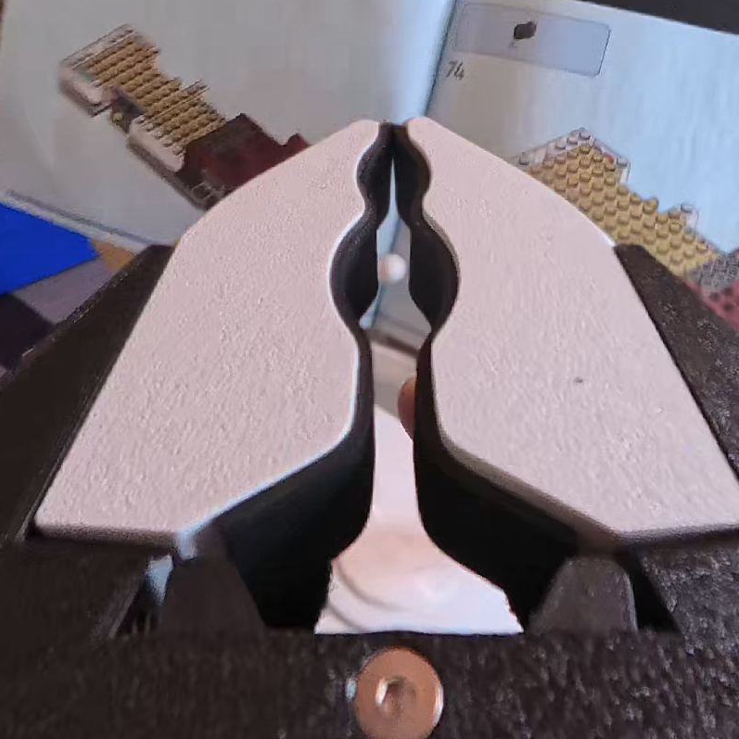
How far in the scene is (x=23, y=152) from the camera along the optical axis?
302 mm

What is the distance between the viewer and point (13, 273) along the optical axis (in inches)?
22.03

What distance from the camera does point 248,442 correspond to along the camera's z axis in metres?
0.075

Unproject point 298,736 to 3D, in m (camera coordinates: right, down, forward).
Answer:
(-0.004, 0.022, 0.056)

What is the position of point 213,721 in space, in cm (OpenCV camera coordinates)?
(-1.0, 2.1, 5.7)

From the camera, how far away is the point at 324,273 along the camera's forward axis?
9.1 cm

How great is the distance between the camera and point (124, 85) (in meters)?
0.279

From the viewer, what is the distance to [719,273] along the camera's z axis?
0.748 ft

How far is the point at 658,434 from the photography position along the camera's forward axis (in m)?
0.075

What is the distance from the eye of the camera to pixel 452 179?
0.105m

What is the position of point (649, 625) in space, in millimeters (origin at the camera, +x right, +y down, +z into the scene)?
(22, 18, 65)

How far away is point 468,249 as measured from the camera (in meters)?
0.094
